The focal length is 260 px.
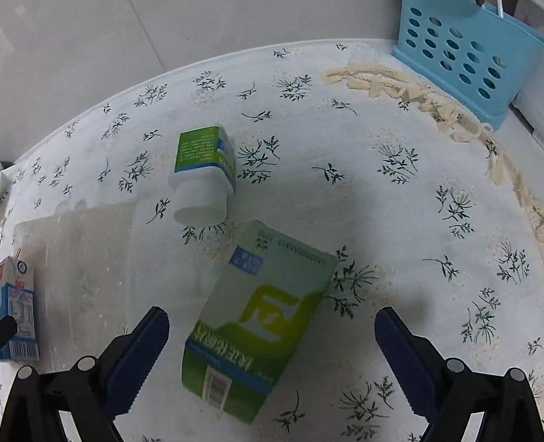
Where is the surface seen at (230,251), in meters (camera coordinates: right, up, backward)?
(-0.030, -0.021, -0.179)

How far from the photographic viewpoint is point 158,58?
271 mm

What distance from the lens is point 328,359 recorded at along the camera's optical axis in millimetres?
141

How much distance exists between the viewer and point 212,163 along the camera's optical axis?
16.3 centimetres

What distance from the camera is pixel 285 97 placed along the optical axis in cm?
23.6

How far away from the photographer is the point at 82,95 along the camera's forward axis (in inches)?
10.89

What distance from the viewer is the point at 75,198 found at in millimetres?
230

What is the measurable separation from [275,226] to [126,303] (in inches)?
5.25

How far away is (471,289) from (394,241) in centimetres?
7.3

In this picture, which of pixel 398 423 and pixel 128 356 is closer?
pixel 128 356

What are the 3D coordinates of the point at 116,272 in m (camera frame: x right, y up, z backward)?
(-0.131, -0.041, -0.185)

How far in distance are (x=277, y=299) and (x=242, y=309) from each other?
0.017 m

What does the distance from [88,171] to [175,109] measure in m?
0.127

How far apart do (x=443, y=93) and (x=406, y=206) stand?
14.2 centimetres

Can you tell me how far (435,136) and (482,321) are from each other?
166mm

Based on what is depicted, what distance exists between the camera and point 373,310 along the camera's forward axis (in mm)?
149

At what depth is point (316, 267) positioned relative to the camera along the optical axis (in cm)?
11.9

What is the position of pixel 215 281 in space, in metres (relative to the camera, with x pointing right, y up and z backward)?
(-0.040, -0.041, -0.172)

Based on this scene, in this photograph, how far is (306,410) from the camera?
0.129 m

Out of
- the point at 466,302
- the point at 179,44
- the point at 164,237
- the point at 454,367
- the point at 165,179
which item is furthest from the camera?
the point at 179,44

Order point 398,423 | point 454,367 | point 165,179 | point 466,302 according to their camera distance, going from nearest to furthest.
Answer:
point 454,367, point 398,423, point 466,302, point 165,179

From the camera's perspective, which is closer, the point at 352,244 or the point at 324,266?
the point at 324,266

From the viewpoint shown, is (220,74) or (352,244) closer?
(352,244)
